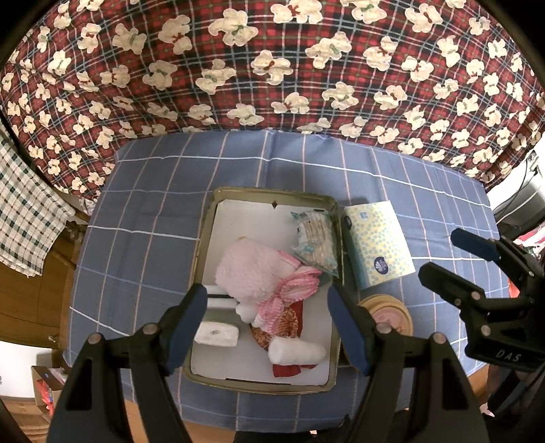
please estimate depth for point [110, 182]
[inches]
~14.9 inches

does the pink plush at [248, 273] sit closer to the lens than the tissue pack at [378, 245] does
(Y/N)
Y

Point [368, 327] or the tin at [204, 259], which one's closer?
Point [368, 327]

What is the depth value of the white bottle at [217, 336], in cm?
~20.2 centimeters

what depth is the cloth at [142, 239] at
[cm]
~32.3 centimeters

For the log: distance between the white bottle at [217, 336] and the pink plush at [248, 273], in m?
~0.079 meters

